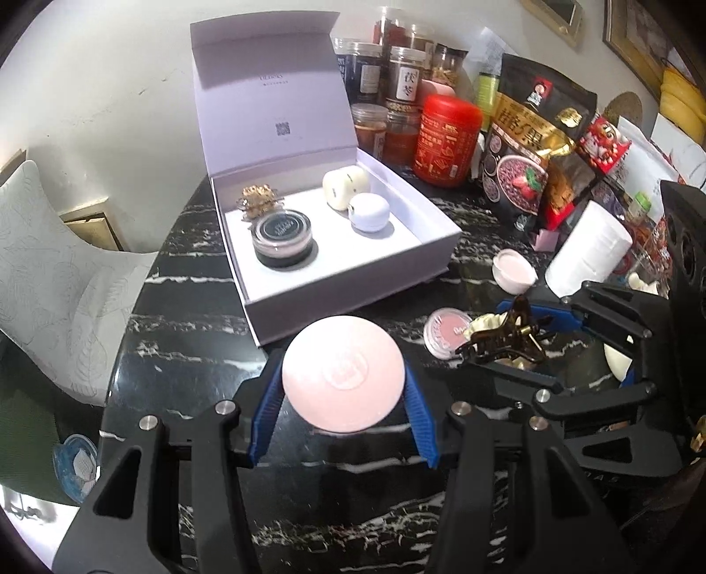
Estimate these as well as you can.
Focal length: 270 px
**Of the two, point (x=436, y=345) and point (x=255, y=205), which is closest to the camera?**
Point (x=436, y=345)

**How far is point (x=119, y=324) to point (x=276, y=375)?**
About 68.3cm

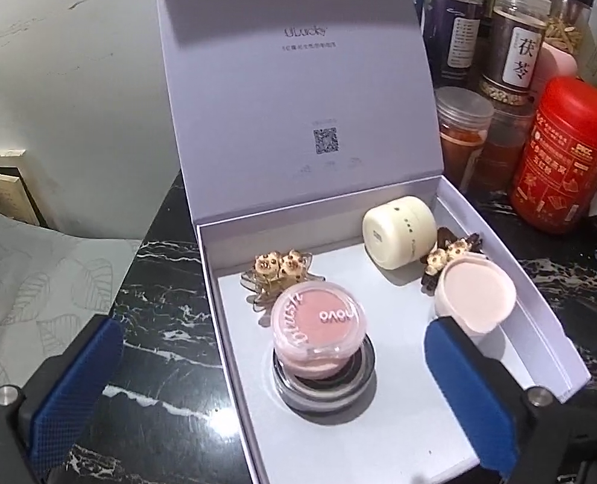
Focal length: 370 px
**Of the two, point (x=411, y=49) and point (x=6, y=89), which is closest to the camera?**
Point (x=411, y=49)

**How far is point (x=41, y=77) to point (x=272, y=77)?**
About 49.3cm

